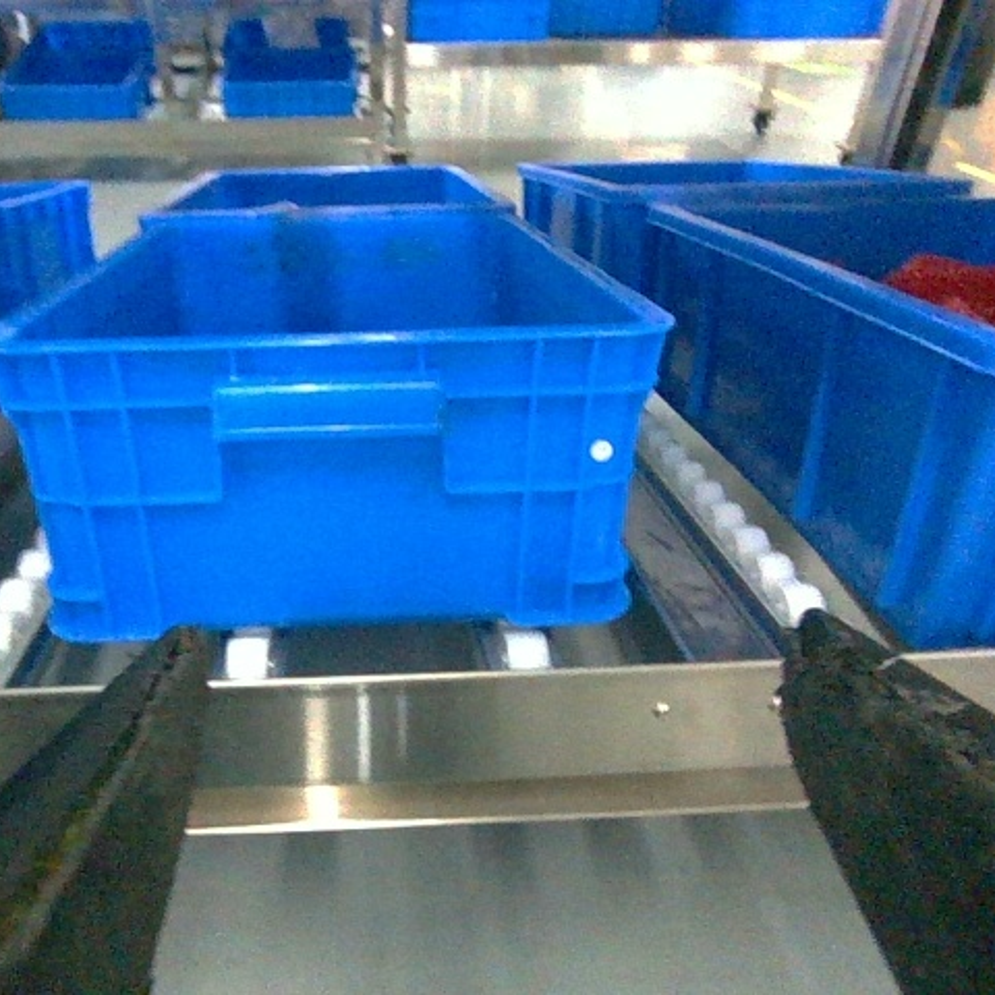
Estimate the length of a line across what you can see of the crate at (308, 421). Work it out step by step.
Real span: about 29.0 cm
Edge pixels: (18, 432), (640, 410)
Span in pixels = sqrt((640 - 18)^2 + (432 - 410)^2) = 622 px
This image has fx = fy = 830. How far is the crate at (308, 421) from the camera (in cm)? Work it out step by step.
Depth = focal length * real span / span in pixels = 830 * 29.0 / 622 = 38.7 cm
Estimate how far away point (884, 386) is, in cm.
44.3
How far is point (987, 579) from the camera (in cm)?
40.8
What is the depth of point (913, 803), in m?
0.08
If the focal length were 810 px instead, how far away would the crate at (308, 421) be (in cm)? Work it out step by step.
Depth = focal length * real span / span in pixels = 810 * 29.0 / 622 = 37.8 cm
